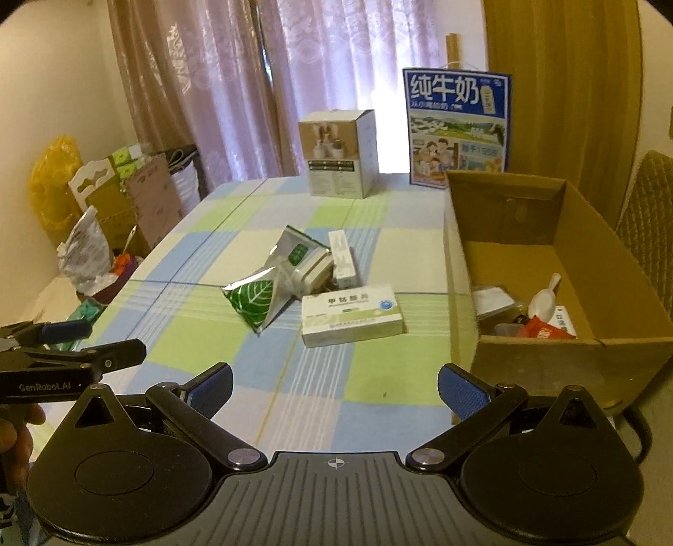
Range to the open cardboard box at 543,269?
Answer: 416 mm
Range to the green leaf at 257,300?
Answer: 418 mm
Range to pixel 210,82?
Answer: 1306 mm
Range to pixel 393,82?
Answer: 1224 mm
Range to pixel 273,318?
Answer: 428 mm
